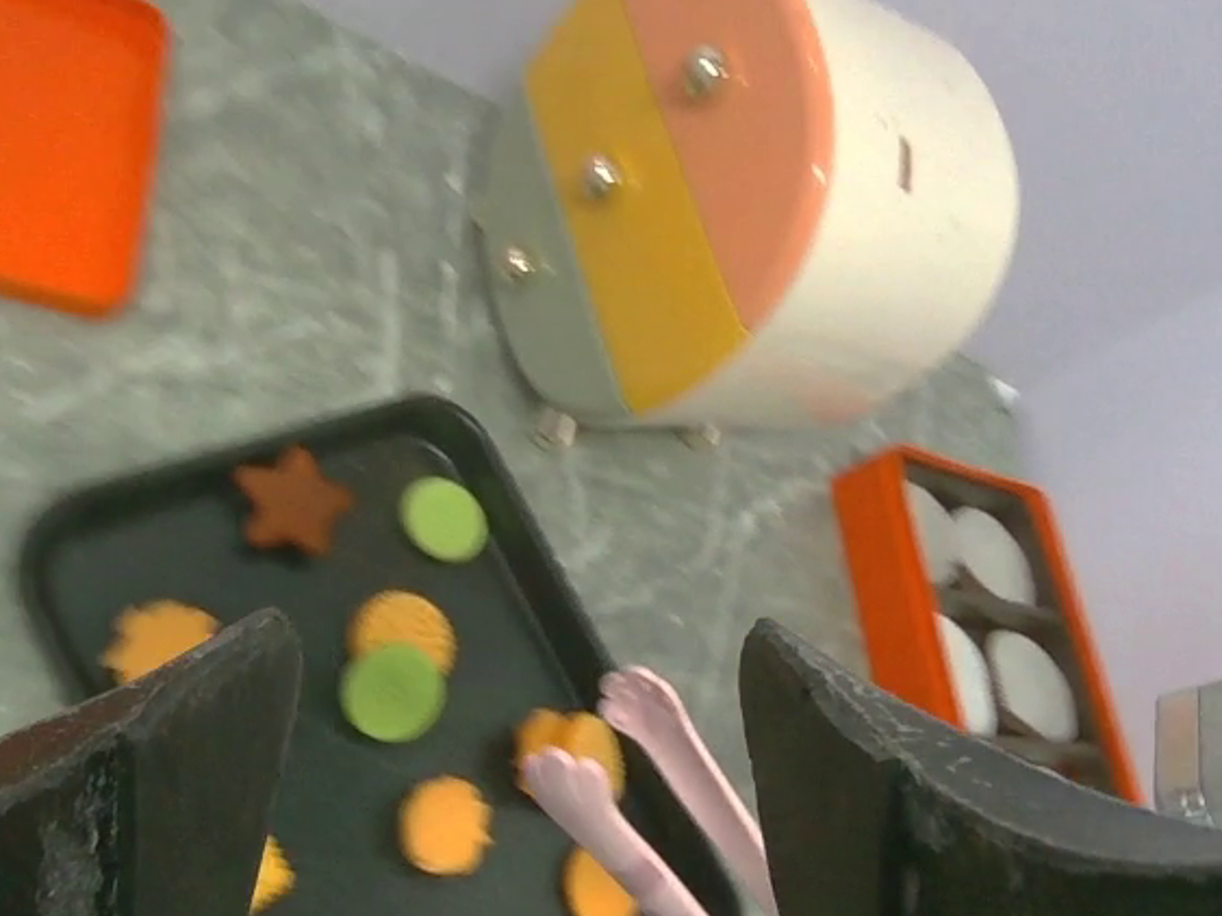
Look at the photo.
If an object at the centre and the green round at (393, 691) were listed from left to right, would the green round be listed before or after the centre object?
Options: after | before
before

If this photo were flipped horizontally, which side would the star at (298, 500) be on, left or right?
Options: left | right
right

